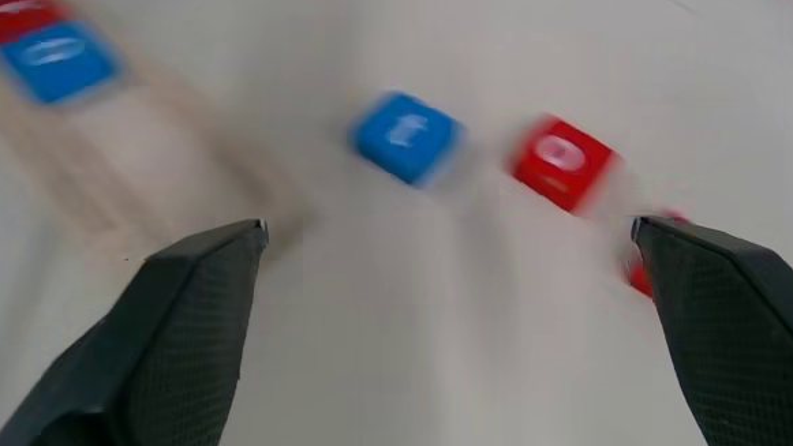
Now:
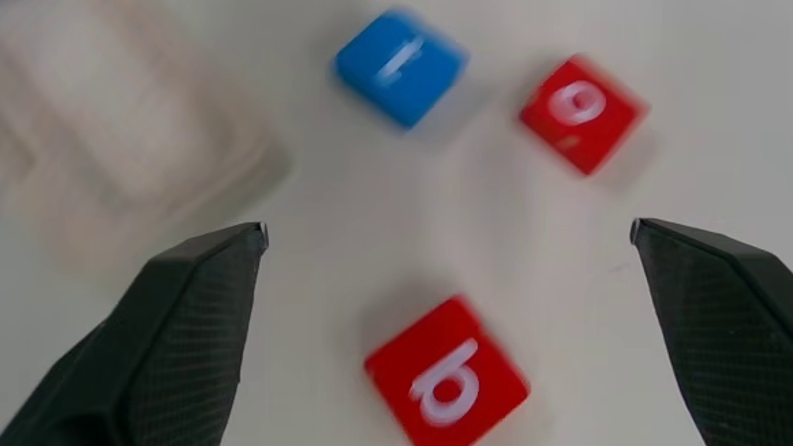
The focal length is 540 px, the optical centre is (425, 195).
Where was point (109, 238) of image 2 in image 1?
hidden
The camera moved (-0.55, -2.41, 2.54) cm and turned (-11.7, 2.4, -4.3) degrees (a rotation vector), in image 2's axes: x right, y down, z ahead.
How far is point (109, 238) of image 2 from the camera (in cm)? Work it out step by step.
Same point in image 1: hidden, so can't triangulate
Depth by eye ≈ 14.3 cm
